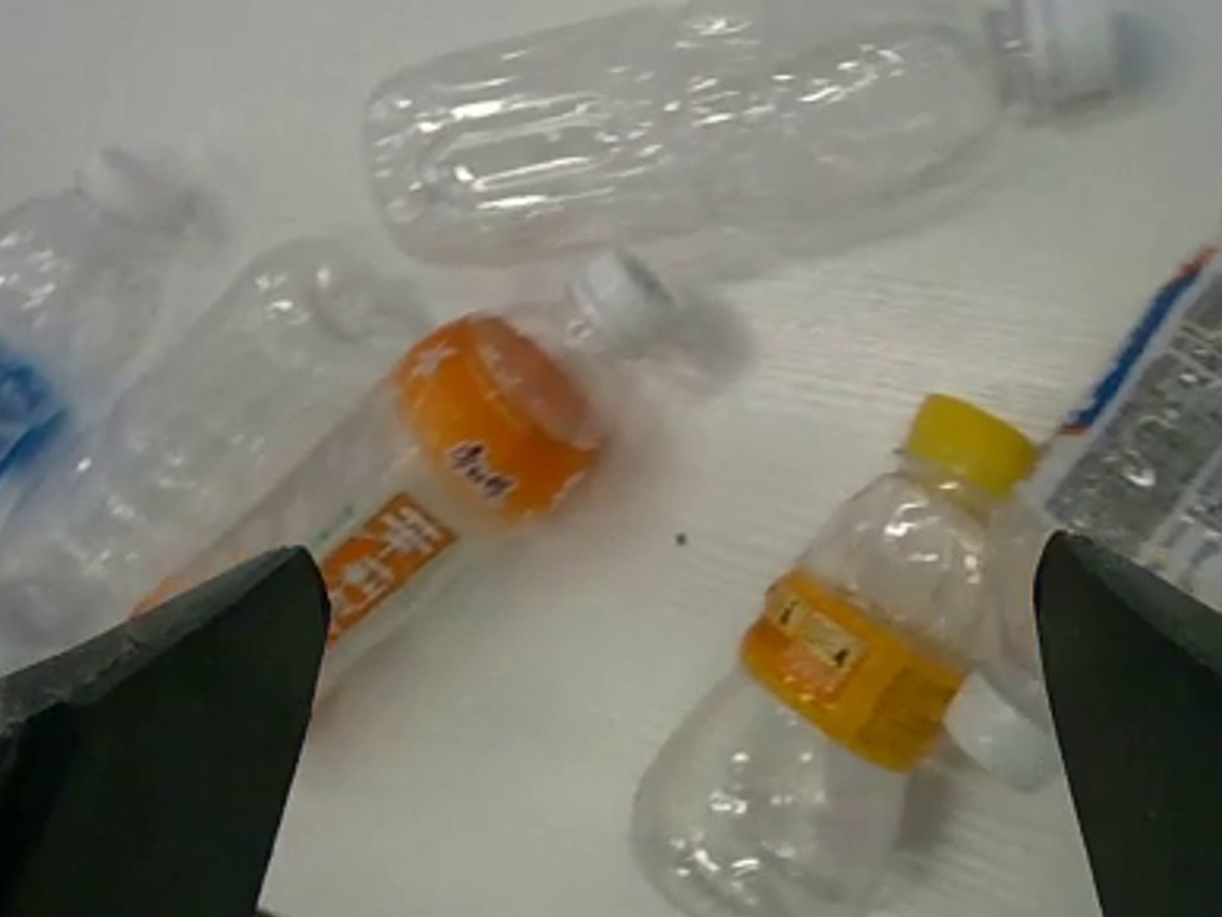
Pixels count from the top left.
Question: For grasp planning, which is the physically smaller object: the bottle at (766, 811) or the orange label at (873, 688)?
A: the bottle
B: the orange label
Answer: B

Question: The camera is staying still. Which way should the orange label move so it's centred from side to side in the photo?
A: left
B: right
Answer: A

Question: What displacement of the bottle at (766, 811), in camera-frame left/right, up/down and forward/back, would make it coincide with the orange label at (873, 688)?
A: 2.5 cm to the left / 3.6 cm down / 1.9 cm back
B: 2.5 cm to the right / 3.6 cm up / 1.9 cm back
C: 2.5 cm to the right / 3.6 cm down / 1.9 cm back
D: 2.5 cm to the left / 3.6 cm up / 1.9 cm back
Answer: B

